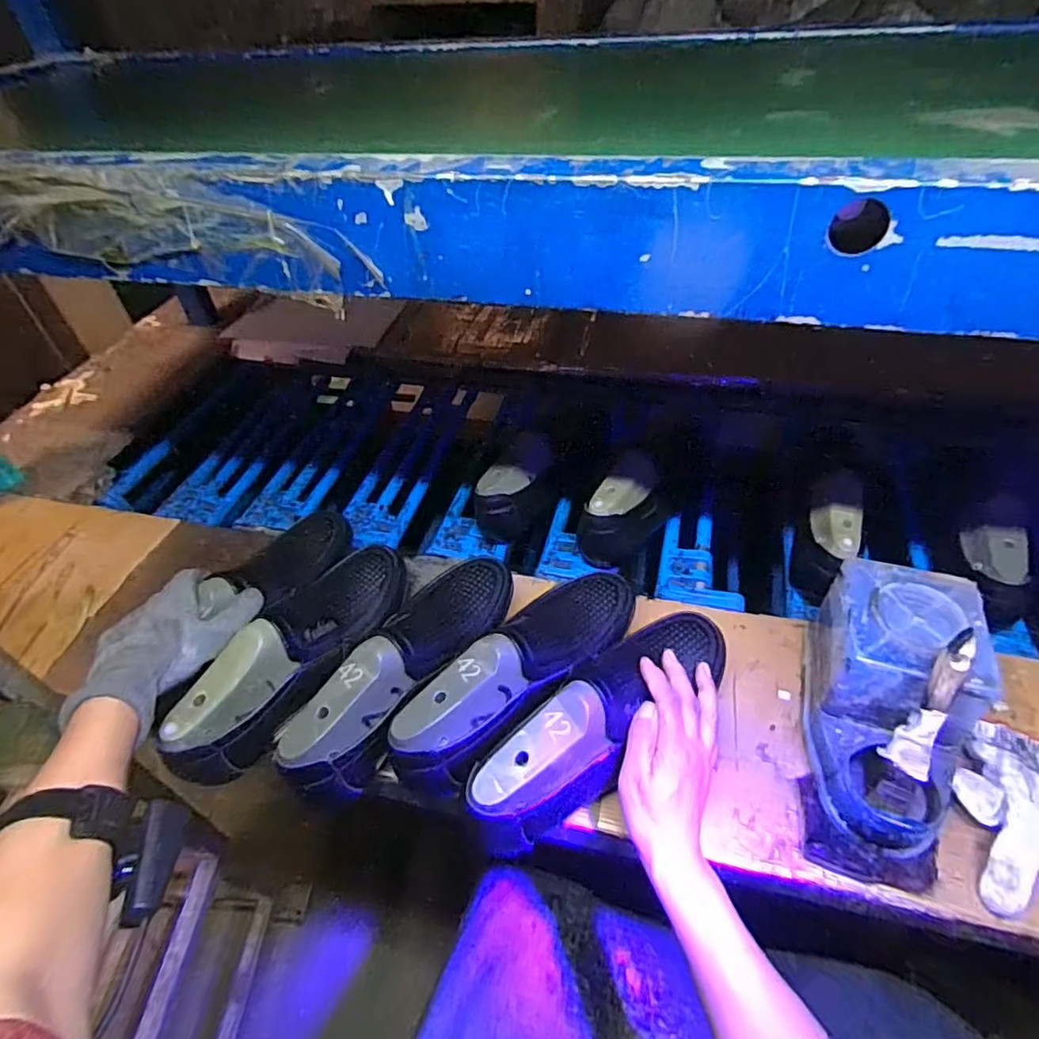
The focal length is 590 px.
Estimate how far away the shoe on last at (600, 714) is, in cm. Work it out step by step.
Opposite edges: (476, 837), (714, 623)
Actual size ≈ 26.4 cm
Size in pixels = √((714 - 476)² + (837 - 623)²) = 320 px
Depth = focal length × actual size / size in pixels = 590 × 26.4 / 320 = 48.7 cm
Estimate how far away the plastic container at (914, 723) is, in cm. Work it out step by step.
Opposite edges: (922, 570), (860, 881)
Actual size ≈ 24.5 cm
Size in pixels = √((922 - 860)² + (881 - 570)²) = 317 px
Depth = focal length × actual size / size in pixels = 590 × 24.5 / 317 = 45.6 cm
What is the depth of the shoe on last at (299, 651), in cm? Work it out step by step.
Opposite edges: (385, 547), (177, 775)
Actual size ≈ 28.5 cm
Size in pixels = √((385 - 177)² + (775 - 547)²) = 309 px
Depth = focal length × actual size / size in pixels = 590 × 28.5 / 309 = 54.4 cm
